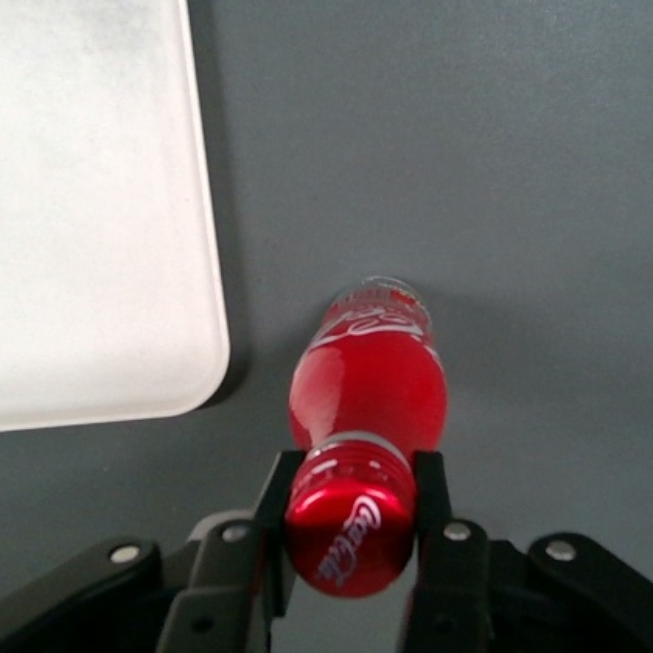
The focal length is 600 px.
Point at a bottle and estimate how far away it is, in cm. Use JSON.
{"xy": [367, 392], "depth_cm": 16.7}
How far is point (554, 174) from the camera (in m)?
0.291
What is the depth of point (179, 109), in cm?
27.7
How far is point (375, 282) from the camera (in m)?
0.292
